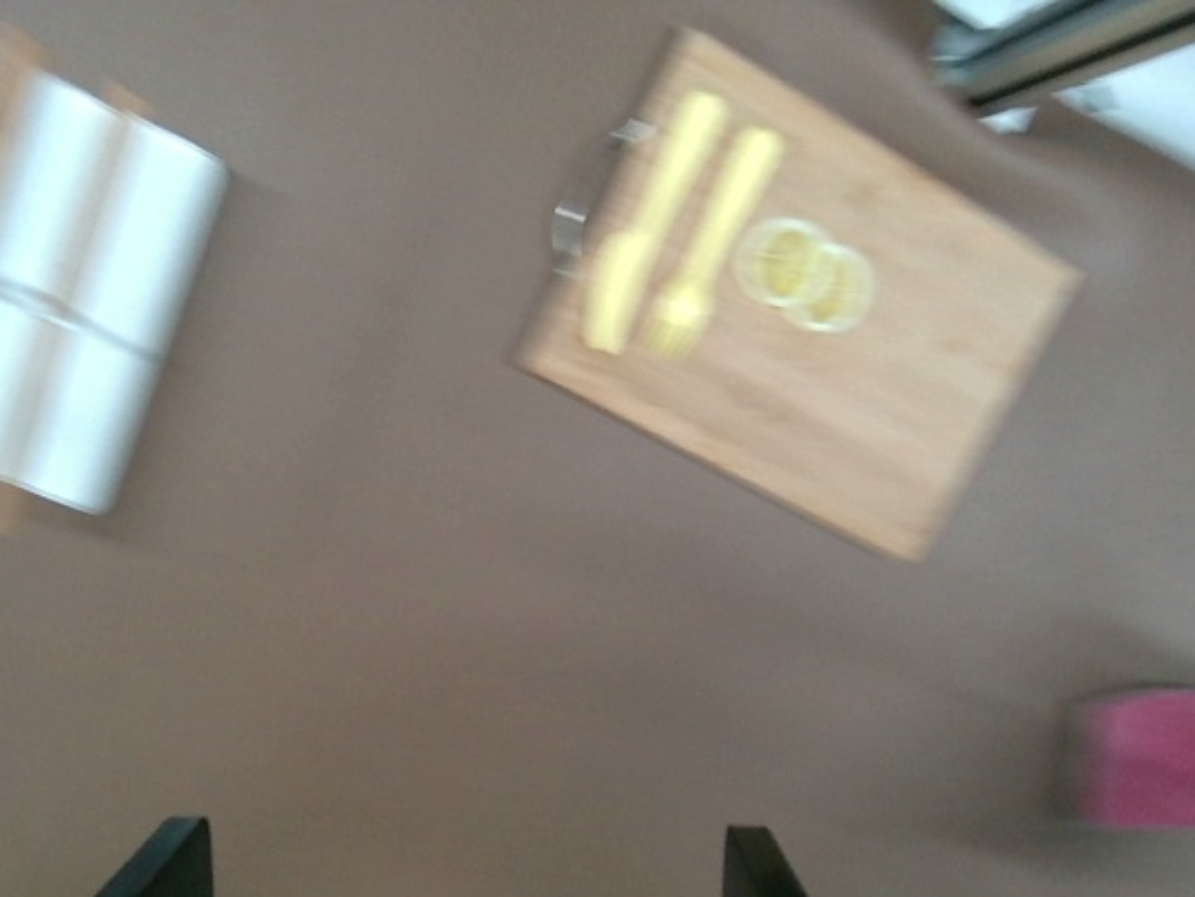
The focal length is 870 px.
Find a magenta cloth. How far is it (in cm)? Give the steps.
Pixel: (1155, 766)
Opposite edges: (1155, 690), (1155, 826)
Span in pixels = 826 − 690 = 136 px
Real span ≈ 11.4 cm
Distance from the camera = focal length × real span / span in pixels = 870 × 11.4 / 136 = 72.9 cm
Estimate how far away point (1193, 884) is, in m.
0.795
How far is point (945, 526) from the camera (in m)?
0.671
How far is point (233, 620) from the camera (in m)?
0.604
